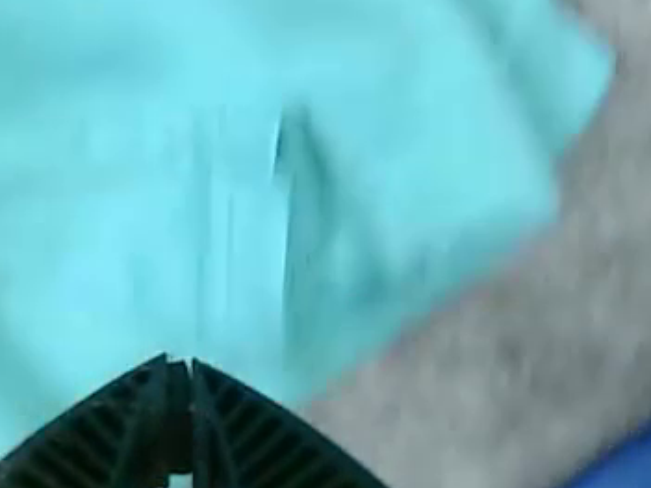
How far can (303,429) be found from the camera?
11.3 cm

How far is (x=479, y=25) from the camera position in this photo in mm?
177

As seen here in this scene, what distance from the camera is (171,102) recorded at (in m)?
0.177

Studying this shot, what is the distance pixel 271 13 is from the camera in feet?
0.568

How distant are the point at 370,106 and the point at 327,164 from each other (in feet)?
0.049

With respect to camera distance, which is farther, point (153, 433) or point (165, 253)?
point (165, 253)

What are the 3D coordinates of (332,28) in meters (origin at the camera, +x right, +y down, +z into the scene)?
(0.001, -0.044, 0.175)

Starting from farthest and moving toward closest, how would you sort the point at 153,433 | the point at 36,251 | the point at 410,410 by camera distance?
the point at 410,410, the point at 36,251, the point at 153,433

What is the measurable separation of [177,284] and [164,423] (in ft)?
0.224

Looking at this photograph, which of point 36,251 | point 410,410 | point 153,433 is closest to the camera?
point 153,433

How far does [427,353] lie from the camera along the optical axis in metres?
0.204

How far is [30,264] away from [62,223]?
0.46 inches

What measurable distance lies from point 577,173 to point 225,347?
0.087 m

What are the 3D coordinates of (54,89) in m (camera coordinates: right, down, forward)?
(-0.057, -0.033, 0.175)

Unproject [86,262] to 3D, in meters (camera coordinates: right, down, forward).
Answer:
(-0.052, 0.004, 0.181)

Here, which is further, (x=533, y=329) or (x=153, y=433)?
(x=533, y=329)

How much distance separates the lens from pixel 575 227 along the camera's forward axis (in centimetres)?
19.7

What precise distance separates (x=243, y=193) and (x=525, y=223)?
62 millimetres

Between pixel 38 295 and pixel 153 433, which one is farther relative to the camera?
pixel 38 295

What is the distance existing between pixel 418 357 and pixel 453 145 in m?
0.053

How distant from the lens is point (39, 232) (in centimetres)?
17.8

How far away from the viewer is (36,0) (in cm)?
16.8

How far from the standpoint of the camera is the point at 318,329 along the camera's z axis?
7.67 inches
